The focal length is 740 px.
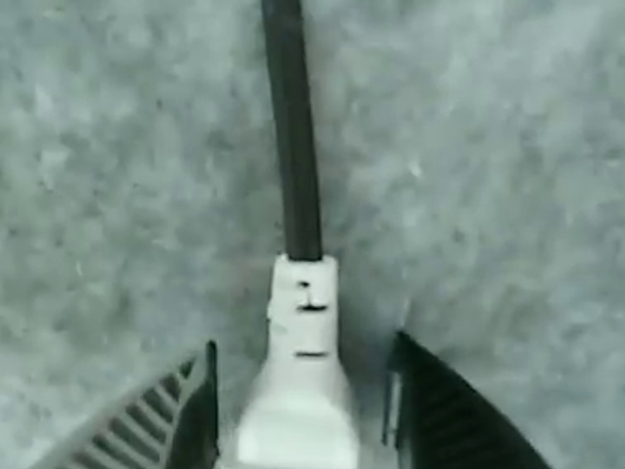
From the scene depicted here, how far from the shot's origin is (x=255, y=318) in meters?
0.141

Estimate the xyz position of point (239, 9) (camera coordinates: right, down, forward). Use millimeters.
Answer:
(-12, -37, 122)

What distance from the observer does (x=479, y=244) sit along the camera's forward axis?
128 mm

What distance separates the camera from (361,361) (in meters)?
0.139

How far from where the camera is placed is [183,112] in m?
0.129

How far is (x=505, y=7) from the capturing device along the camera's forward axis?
116 millimetres

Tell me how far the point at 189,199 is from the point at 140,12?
0.033m

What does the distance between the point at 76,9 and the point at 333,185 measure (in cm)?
5.2

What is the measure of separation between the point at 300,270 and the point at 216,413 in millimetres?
31

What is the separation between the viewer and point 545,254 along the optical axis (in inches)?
5.03

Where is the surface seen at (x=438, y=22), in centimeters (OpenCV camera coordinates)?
(2.0, -3.3, 11.7)

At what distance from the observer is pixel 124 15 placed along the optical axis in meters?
0.125

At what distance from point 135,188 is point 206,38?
3.0 cm

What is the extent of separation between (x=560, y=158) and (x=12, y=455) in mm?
125

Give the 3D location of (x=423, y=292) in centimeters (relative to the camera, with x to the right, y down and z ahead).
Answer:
(2.0, 1.0, 13.3)

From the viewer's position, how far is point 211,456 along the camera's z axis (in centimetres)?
12.6

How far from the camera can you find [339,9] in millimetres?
118

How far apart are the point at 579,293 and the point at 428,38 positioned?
0.051 m
